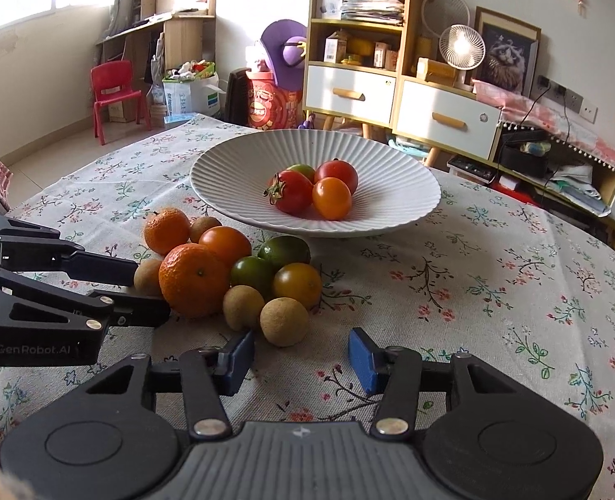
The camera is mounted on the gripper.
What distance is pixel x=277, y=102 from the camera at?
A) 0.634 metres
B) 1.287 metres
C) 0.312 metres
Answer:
B)
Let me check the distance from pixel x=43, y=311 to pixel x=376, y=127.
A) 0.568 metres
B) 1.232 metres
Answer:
B)
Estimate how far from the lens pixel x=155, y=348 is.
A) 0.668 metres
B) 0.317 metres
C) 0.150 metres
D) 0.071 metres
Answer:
C)
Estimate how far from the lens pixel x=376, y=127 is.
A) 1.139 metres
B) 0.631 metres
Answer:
A)
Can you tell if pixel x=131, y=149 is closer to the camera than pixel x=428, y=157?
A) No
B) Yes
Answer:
B)
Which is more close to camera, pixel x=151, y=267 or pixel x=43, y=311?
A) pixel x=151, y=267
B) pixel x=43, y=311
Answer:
B)
